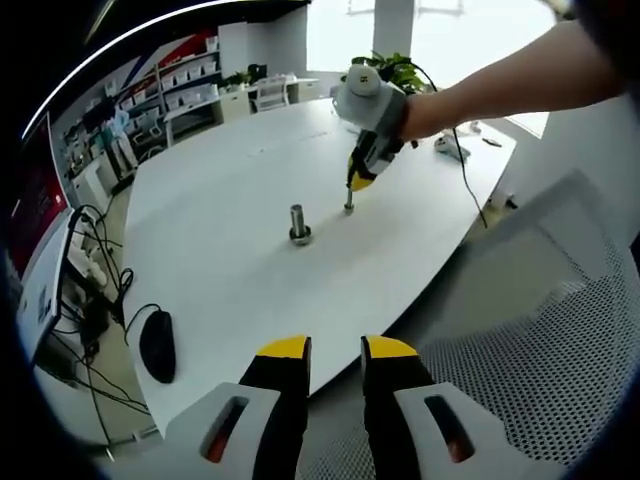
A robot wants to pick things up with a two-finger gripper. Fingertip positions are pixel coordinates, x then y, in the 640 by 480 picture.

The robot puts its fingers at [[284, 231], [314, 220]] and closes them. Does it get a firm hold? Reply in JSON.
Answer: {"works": true}

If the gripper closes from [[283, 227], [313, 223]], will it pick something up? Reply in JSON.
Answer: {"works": true}

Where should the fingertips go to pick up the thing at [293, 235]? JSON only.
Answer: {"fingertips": [[285, 233], [313, 216]]}

